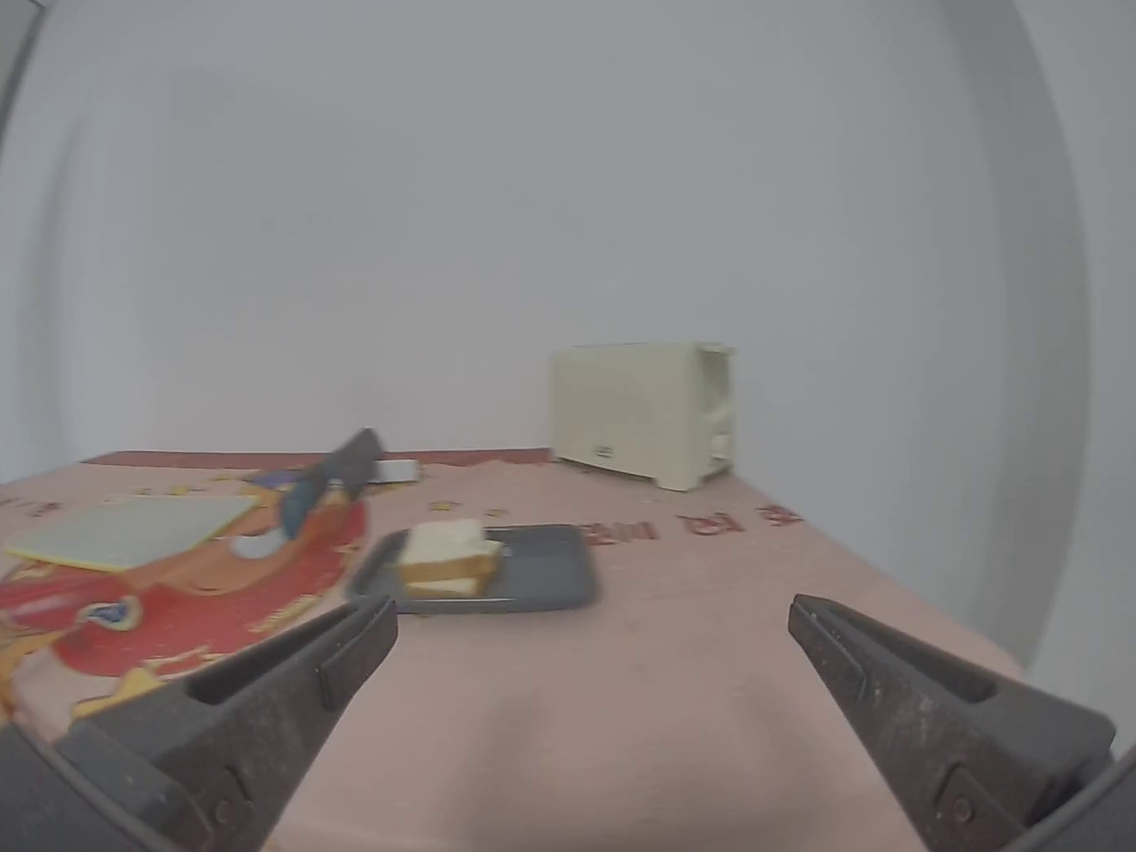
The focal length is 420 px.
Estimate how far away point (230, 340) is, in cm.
68.4
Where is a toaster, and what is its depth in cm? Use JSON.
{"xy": [642, 409], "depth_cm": 46.3}
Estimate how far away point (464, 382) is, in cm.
67.9
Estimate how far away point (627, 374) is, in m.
0.466
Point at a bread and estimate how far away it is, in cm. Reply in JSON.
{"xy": [448, 547], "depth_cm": 25.3}
